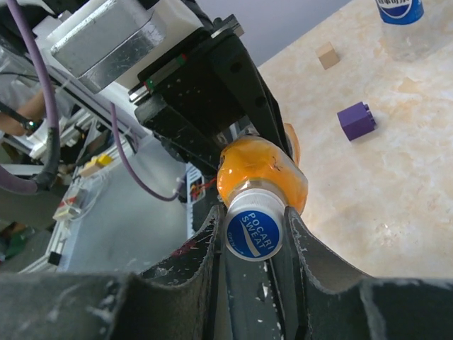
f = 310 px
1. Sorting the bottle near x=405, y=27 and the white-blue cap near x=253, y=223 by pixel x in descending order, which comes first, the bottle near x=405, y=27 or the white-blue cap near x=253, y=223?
the bottle
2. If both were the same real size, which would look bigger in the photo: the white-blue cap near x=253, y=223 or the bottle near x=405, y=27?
the white-blue cap
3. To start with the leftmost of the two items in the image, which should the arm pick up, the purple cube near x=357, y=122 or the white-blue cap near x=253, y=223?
the white-blue cap
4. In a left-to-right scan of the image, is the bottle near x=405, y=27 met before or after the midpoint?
after
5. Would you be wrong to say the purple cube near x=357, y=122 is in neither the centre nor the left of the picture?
no
